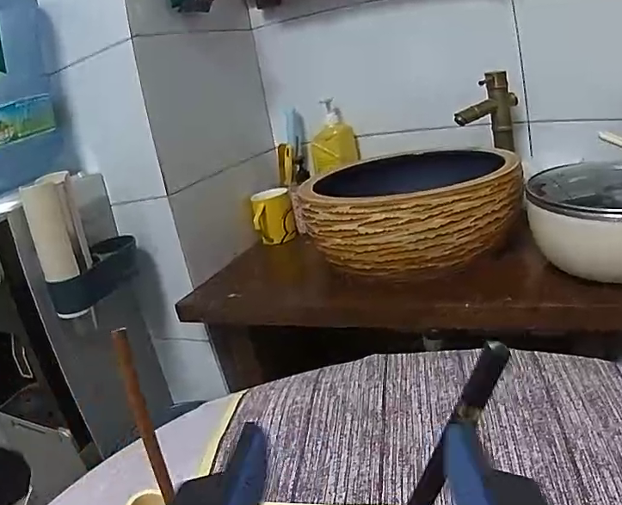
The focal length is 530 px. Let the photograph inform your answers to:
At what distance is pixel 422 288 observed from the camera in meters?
0.77

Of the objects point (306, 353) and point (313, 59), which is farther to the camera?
point (313, 59)

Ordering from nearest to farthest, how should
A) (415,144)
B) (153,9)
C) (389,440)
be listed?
1. (389,440)
2. (153,9)
3. (415,144)

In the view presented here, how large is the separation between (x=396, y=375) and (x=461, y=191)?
0.30 meters

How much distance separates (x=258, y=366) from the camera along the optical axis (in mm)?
933

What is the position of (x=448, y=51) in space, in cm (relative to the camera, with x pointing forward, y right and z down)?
(101.7, 27.6, -42.2)

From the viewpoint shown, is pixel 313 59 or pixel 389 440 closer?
pixel 389 440

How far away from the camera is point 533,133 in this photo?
100.3 cm

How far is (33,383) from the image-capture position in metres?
0.96

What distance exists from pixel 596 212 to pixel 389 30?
646 millimetres

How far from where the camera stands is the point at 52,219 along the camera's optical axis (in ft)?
2.57

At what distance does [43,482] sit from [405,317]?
3.073 ft

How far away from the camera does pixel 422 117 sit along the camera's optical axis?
3.586 ft

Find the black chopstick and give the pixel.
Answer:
(430, 484)

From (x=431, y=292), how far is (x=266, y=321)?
0.900 ft

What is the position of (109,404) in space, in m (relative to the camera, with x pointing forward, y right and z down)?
(0.977, -0.409, 0.295)

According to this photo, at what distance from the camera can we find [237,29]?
3.703 feet

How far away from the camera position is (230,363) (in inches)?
41.48
